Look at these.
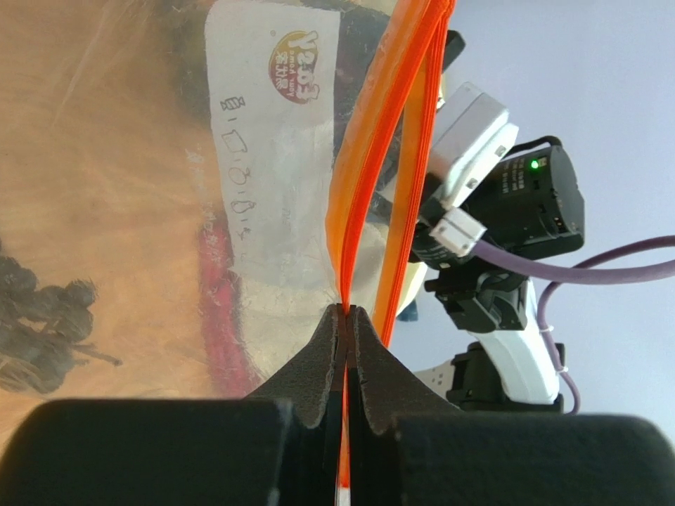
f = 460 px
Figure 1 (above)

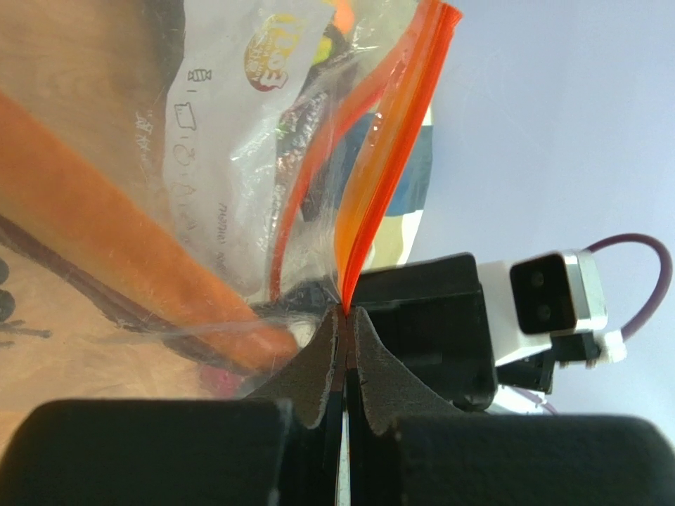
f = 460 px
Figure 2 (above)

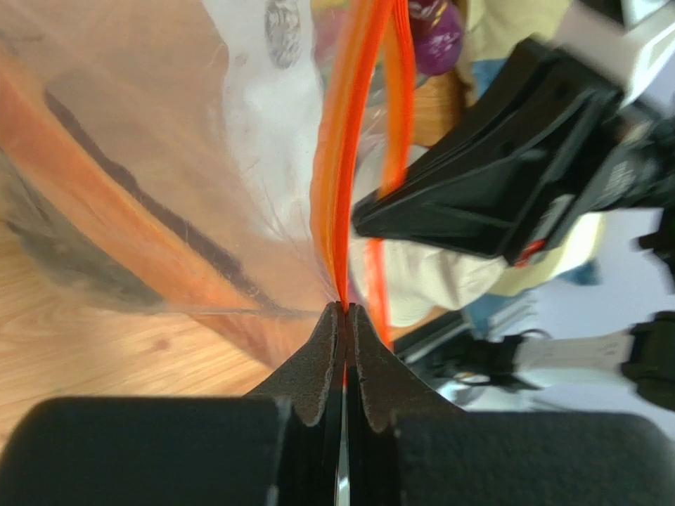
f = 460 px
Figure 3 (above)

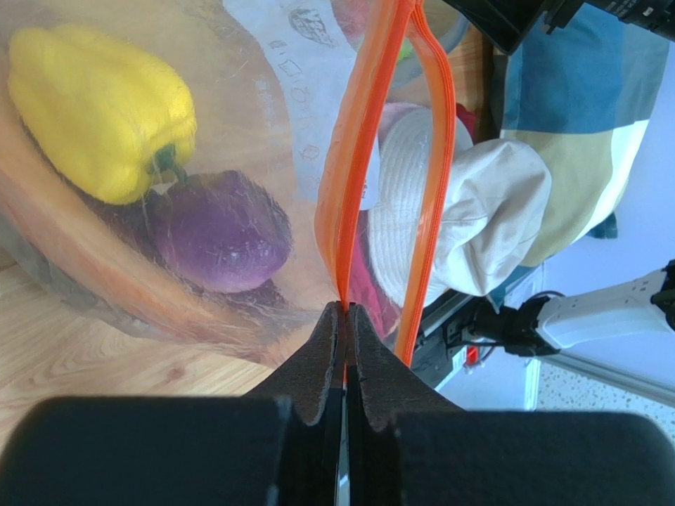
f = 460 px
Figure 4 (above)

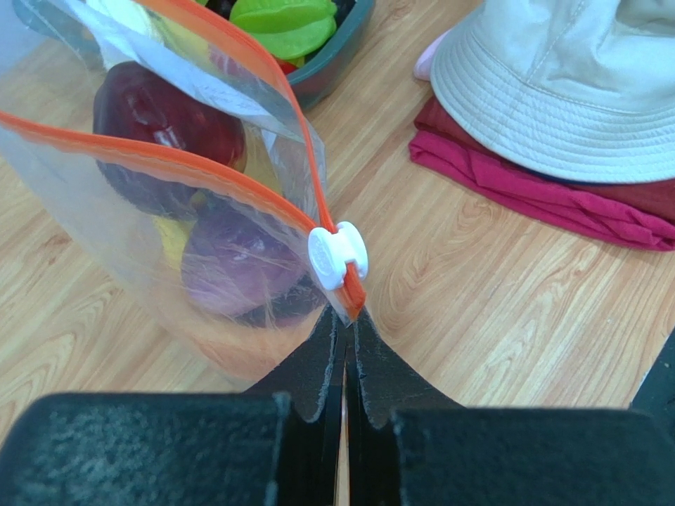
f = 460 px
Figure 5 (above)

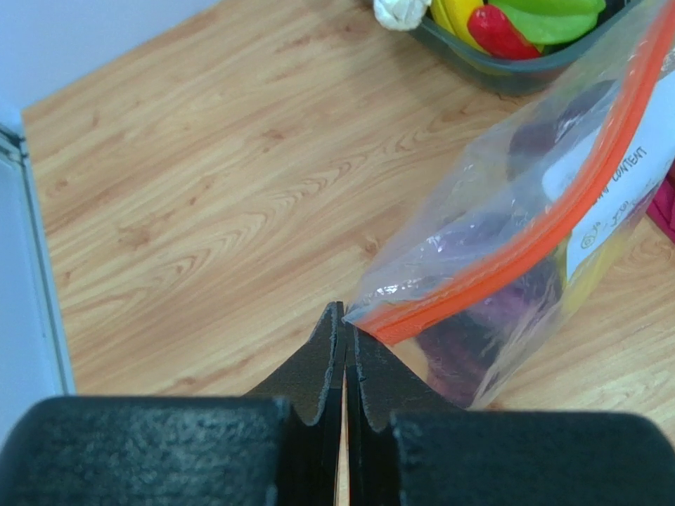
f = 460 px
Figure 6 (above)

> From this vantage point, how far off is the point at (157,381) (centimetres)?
around 43.6 centimeters
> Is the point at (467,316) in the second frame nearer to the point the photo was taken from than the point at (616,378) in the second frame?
yep
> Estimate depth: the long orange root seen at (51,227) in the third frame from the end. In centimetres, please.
around 23.0 centimeters
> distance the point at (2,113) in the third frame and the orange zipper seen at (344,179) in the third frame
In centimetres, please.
around 20.1 centimeters
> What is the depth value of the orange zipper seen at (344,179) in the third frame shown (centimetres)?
around 9.6 centimeters
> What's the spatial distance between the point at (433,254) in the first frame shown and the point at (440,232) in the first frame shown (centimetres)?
around 4.2 centimeters
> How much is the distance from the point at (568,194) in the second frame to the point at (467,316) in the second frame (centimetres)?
around 76.1 centimeters
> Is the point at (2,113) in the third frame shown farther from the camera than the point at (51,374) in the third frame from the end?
nope
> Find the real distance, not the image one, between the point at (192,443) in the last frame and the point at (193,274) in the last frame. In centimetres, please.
around 45.7 centimeters
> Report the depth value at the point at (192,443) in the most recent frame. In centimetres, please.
around 3.1 centimeters
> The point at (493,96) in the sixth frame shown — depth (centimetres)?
around 45.9 centimeters
